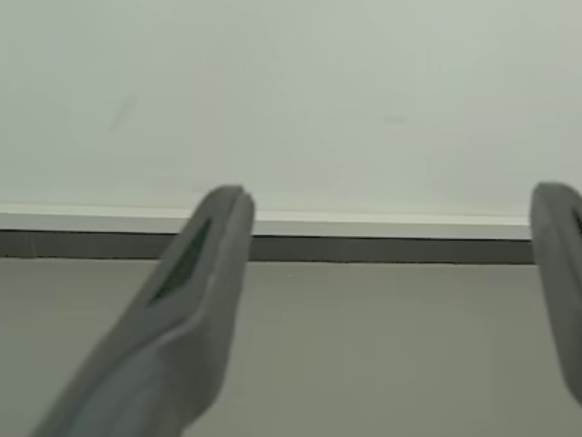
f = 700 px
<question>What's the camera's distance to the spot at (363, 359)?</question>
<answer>72.6 cm.</answer>
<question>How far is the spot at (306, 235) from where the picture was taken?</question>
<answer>79.6 cm.</answer>
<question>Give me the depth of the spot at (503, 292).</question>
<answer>81.1 cm.</answer>
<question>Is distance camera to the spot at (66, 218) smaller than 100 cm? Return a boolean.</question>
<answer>True</answer>
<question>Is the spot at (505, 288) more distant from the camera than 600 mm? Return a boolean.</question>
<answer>True</answer>
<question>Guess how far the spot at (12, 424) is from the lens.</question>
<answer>65.1 cm.</answer>
